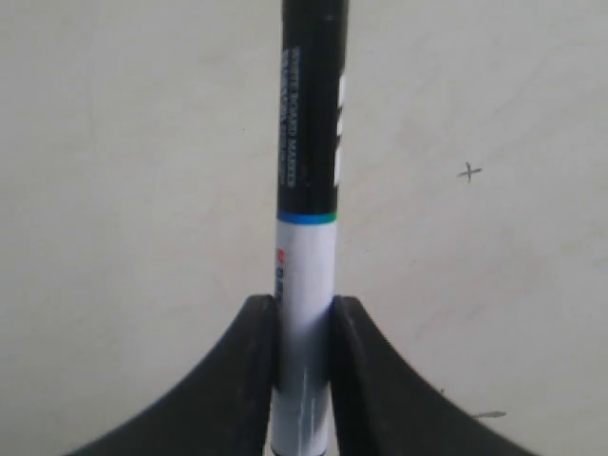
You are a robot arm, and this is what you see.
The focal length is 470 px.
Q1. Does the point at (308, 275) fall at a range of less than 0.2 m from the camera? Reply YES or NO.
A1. YES

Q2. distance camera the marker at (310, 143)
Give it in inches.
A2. 3.9 in.

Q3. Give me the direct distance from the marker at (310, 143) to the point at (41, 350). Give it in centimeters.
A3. About 22.3 cm apart.

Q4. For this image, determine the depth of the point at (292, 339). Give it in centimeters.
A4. Around 10.8 cm.

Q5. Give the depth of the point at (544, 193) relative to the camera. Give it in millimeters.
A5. Close to 197 mm.

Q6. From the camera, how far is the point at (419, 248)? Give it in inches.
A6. Its depth is about 8.2 in.

